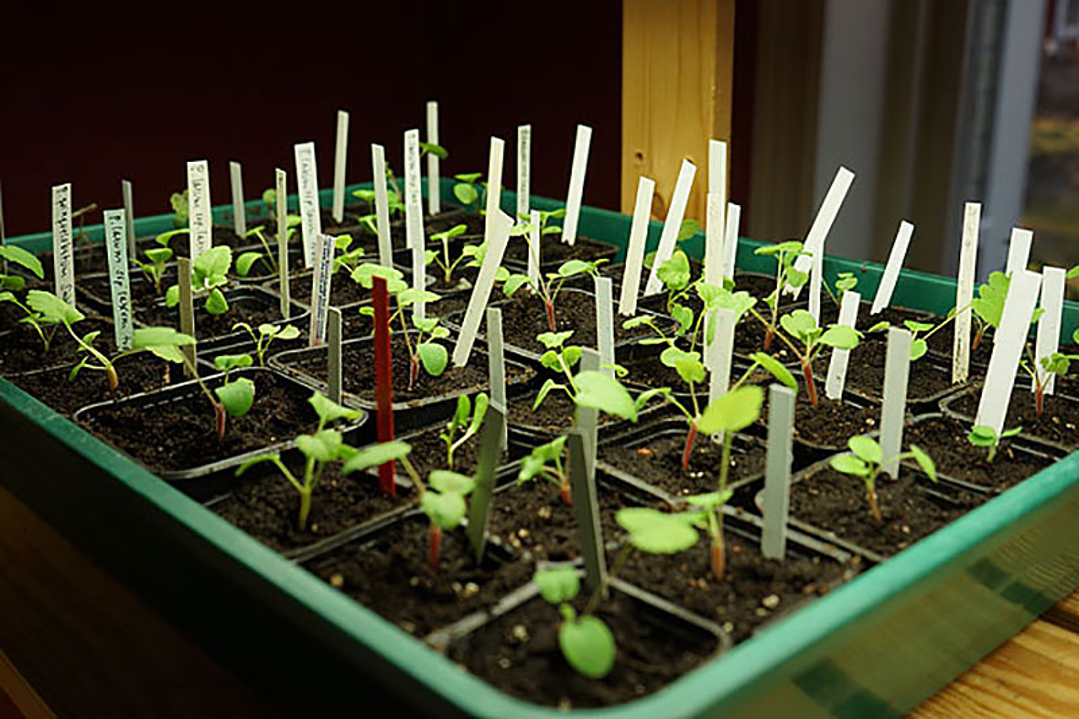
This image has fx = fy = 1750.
By my estimate, the tall white label stake at [414, 216] is one hundred eight centimetres from the camera.
The depth of the small green sprout at [313, 452] is seventy-one centimetres.
As for point [460, 583] and the white plastic plant label at [119, 277], the farther away is the white plastic plant label at [119, 277].
Measured from the camera, point [283, 501] is seventy-eight centimetres away.
Taking depth into account, point [49, 575] and the white plastic plant label at [119, 277] are eighteen centimetres apart.
As the crow flies, the tall white label stake at [414, 216] to the small green sprout at [313, 452] is thirty-nine centimetres.
From the lens, point [45, 594] is about eighty-three centimetres away.
